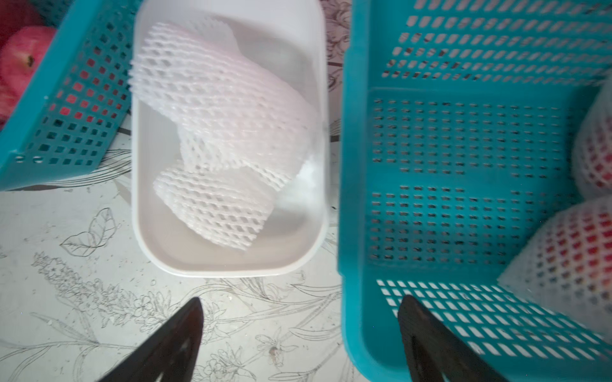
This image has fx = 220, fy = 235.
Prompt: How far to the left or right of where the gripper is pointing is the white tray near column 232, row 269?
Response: My estimate is 0.057 meters to the left.

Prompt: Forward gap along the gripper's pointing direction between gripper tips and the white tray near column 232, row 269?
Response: 0.065 meters along the approach axis.

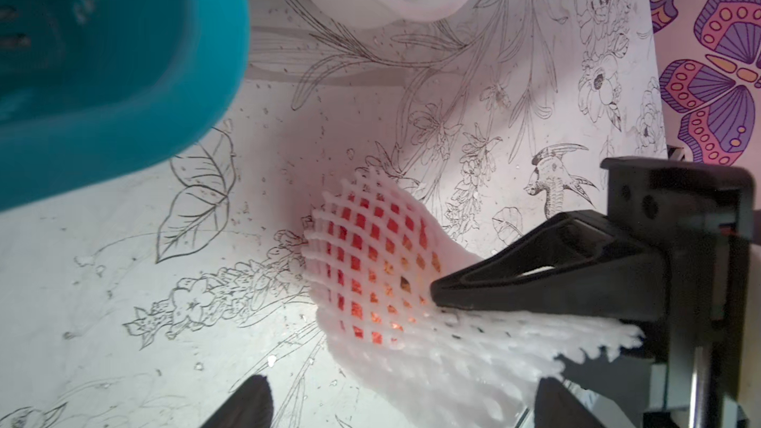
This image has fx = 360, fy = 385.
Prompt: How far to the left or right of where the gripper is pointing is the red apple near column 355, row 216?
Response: My estimate is 0.025 meters to the left.

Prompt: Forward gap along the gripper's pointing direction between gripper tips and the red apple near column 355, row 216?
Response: 0.089 meters along the approach axis.

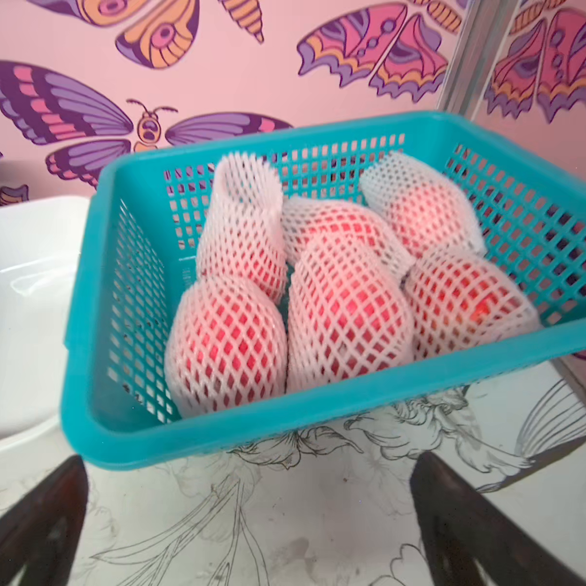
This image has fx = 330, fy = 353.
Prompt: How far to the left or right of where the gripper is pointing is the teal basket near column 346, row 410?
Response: My estimate is 0.039 meters to the right.

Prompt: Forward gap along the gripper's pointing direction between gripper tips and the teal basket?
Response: 0.038 meters along the approach axis.

